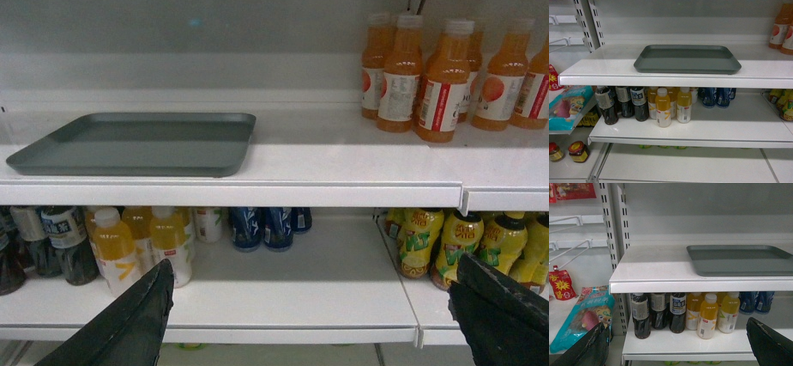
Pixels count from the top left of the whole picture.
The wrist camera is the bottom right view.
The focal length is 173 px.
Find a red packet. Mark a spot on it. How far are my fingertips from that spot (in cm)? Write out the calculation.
Where the fingertips would meet: pixel (674, 326), depth ~ 10.0 cm
Red packet: pixel (561, 285), depth ~ 79.7 cm
Forward = object depth - fingertip depth = 79.7 - 10.0 = 69.7 cm
Right of the fingertips ~ -46.7 cm
Down from the fingertips ~ -3.1 cm
Distance = sqrt(forward**2 + right**2 + down**2) = sqrt(69.7**2 + (-46.7)**2 + (-3.1)**2) = 84.0 cm
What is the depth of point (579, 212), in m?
0.687
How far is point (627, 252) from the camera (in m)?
0.694
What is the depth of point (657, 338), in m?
0.683
